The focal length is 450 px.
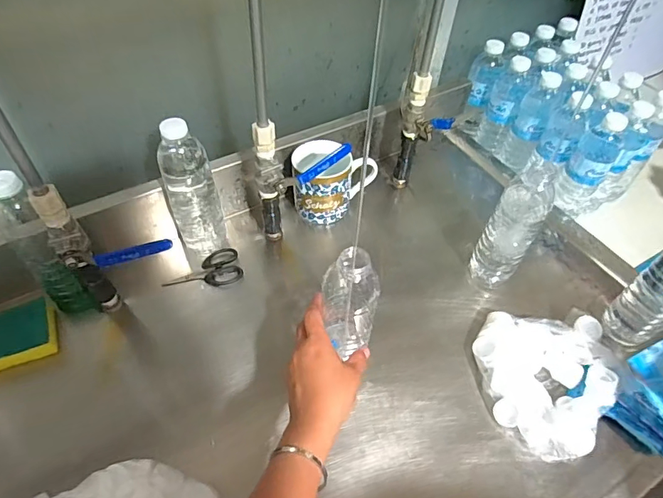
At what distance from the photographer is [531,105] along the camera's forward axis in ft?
2.485

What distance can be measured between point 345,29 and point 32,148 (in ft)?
1.592

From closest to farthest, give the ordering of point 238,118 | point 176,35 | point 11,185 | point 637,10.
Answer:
point 11,185, point 176,35, point 238,118, point 637,10

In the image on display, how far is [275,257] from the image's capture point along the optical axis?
74.1 cm

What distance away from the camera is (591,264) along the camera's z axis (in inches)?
27.41

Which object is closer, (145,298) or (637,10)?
(145,298)

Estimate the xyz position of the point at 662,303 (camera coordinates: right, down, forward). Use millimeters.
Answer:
(401, 66, 544)

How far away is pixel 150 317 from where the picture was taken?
0.626m

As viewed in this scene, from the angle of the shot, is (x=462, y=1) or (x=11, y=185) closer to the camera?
(x=11, y=185)

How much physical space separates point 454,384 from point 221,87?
21.04 inches

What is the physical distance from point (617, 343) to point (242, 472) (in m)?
0.510

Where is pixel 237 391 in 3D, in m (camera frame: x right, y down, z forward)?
(-0.114, 0.174, 0.547)

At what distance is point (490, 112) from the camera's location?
809 mm

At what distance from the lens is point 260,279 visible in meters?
0.650

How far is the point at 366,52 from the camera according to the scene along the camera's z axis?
75.1 centimetres

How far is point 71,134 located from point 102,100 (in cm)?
6.4

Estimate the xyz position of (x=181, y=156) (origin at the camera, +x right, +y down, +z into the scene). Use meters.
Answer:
(-0.182, -0.113, 0.547)

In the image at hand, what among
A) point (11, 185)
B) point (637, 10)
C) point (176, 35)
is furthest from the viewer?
point (637, 10)

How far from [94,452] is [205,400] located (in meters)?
0.130

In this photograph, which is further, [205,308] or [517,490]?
[205,308]

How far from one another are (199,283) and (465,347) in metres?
0.380

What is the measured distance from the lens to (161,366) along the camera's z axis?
0.587 metres

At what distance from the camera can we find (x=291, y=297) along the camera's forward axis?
0.631 meters
